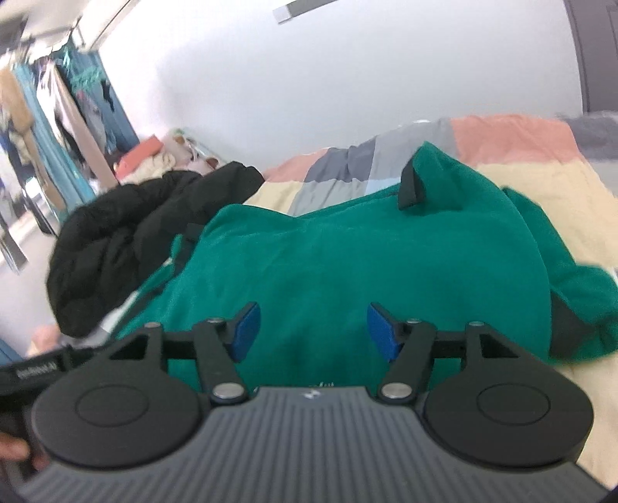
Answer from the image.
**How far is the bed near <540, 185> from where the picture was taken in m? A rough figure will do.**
Approximately 0.3 m.

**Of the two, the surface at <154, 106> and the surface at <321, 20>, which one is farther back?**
The surface at <154, 106> is the more distant one.

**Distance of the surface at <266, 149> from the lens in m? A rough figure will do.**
Roughly 1.8 m from the viewpoint.

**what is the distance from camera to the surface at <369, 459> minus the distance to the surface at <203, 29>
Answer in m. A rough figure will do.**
Just about -1.3 m.

